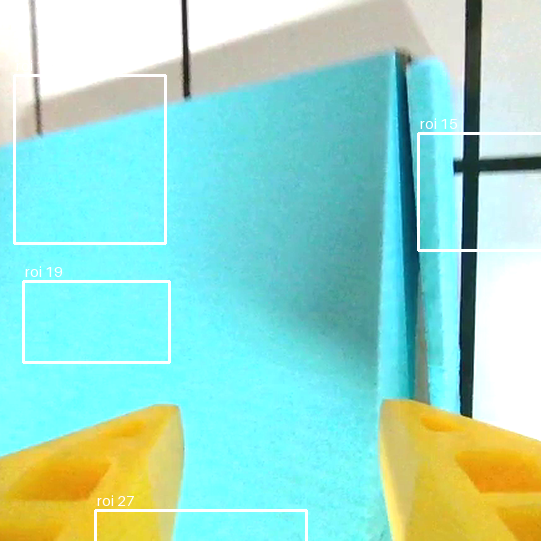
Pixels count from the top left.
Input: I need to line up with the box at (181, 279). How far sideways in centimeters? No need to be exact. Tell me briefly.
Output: Approximately 3 cm left.
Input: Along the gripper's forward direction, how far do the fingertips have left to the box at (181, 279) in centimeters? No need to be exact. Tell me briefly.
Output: 6 cm from the fingertips.
